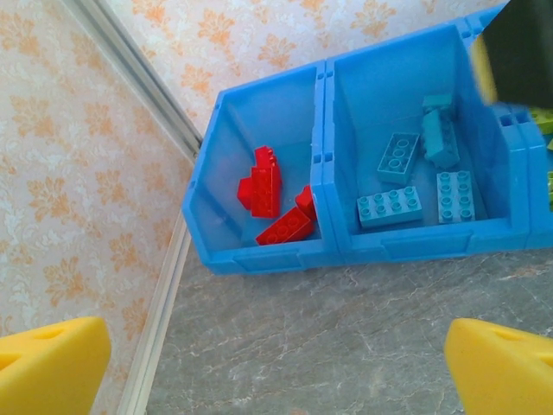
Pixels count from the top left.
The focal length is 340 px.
**Question:** In the real world, how wide is the light blue lego at pixel x=396, y=164? No need to be exact.
**Answer:** 4 centimeters

**Question:** Tell me how far into the scene the red lego at pixel x=295, y=226 sits, measured from the camera. No need to be exact.
**Answer:** 39 centimeters

